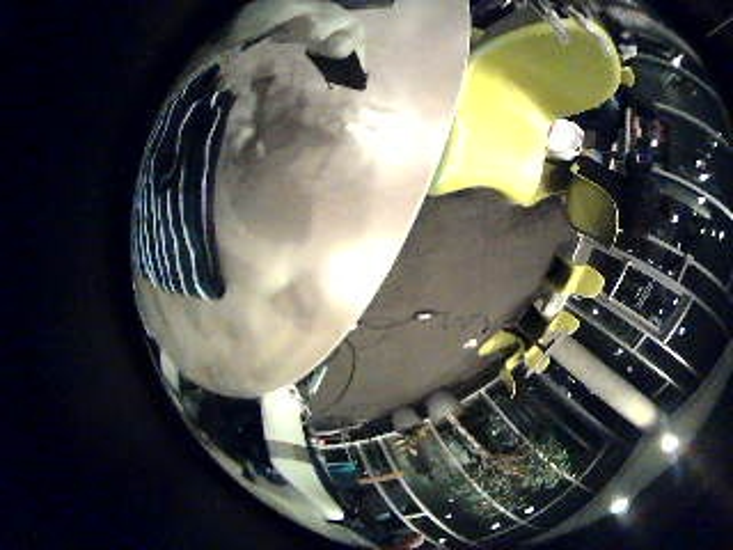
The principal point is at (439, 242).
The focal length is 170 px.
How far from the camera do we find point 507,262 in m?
1.628

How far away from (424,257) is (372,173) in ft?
3.312

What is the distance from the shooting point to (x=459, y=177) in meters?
0.510

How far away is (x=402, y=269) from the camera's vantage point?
106.5 cm

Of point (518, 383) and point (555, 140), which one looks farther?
point (518, 383)

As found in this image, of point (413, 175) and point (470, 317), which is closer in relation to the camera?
point (413, 175)

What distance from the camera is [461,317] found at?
1609 millimetres

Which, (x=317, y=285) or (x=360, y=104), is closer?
(x=360, y=104)

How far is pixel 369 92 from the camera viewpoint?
0.096 metres

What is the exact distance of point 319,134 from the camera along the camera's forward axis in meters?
0.091

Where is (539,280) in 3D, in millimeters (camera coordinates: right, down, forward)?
(1462, 565, 2277)

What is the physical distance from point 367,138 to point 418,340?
1643mm

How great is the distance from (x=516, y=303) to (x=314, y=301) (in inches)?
97.18

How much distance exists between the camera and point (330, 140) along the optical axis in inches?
3.84

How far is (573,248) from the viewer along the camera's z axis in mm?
2682

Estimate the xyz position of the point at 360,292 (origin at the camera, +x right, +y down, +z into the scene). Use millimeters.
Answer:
(-76, 48, 153)

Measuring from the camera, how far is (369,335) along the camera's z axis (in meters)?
1.143

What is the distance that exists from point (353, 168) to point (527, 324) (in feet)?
10.833

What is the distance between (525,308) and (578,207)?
2028 mm

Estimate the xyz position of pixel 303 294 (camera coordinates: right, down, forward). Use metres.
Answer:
(-0.121, 0.046, 0.124)

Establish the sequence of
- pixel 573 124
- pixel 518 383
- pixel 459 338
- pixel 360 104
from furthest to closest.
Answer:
pixel 518 383, pixel 459 338, pixel 573 124, pixel 360 104

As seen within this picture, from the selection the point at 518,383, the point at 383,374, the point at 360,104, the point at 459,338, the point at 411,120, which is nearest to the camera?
the point at 360,104

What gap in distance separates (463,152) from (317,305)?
485 millimetres
